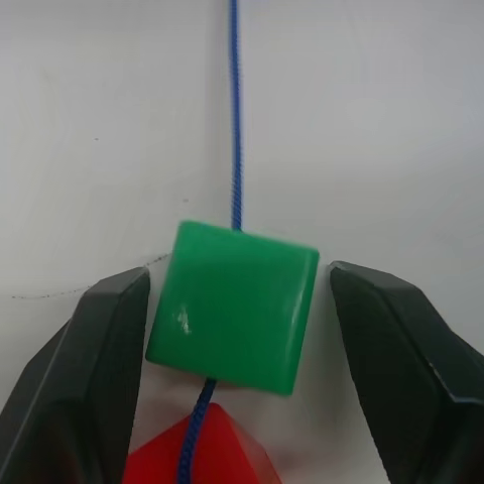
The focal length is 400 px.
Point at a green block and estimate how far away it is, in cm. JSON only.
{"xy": [237, 292], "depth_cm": 8.2}
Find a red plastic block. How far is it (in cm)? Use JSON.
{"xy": [154, 464], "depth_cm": 8.4}
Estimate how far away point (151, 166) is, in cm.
11.6
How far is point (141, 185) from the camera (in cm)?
11.5
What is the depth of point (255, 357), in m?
0.082
